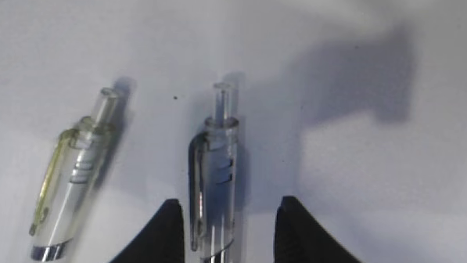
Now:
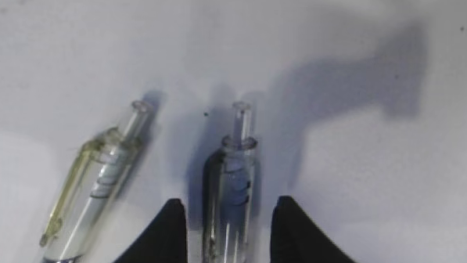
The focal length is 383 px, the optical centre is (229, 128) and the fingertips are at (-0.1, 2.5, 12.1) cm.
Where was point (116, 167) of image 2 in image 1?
[92, 152]
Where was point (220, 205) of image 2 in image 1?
[204, 185]
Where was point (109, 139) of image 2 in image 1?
[83, 126]
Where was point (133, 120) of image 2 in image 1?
[104, 106]
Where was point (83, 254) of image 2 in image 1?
[70, 240]
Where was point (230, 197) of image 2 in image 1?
[213, 176]
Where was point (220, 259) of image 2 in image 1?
[208, 238]
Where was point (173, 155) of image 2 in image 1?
[150, 139]
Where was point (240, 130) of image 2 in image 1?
[222, 110]
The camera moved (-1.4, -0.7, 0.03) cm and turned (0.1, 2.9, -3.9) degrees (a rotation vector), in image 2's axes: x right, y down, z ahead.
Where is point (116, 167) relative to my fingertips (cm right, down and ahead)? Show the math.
In image 1: (92, 152)
Lens distortion: small
With the camera's turn undone = (92, 152) rotated by (-0.1, -2.9, 3.9) degrees = (68, 143)
Parallax in x = 68 - 116 = -48 px
Pixels from centre = 68 - 229 = -161 px
Depth = (focal length × move right - pixels from centre × move ahead) / parallax = (383 × (-1.4) - (-161) × 0.03) / (-48) = (-536.2 - (-4.83)) / (-48) = -531.37 / (-48) = 11.1 cm
Right of the camera = (x - centre x) × depth / focal length = (116 - 229) × 11.1 / 383 = -3.3 cm
Down from the camera = (y - centre y) × depth / focal length = (167 - 128) × 11.1 / 383 = 1.1 cm
Offset = (right, down, depth) - fingertips = (-3.3, 1.1, 11.1) - (-0.1, 2.5, 12.1) = (-3.2, -1.4, -1.0) cm
Would closing now pinch that exact spot? maybe
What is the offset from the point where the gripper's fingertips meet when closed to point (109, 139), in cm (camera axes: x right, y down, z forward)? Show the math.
In image 1: (83, 126)
Lens distortion: small
With the camera's turn undone = (83, 126) rotated by (-0.1, -2.9, 3.9) degrees = (61, 116)
Parallax in x = 61 - 109 = -48 px
Pixels from centre = 61 - 229 = -168 px
Depth = (focal length × move right - pixels from centre × move ahead) / parallax = (383 × (-1.4) - (-168) × 0.03) / (-48) = (-536.2 - (-5.04)) / (-48) = -531.16 / (-48) = 11.1 cm
Right of the camera = (x - centre x) × depth / focal length = (109 - 229) × 11.1 / 383 = -3.5 cm
Down from the camera = (y - centre y) × depth / focal length = (139 - 128) × 11.1 / 383 = 0.3 cm
Offset = (right, down, depth) - fingertips = (-3.5, 0.3, 11.1) - (-0.1, 2.5, 12.1) = (-3.4, -2.2, -1.0) cm
Would closing now pinch that exact spot? no
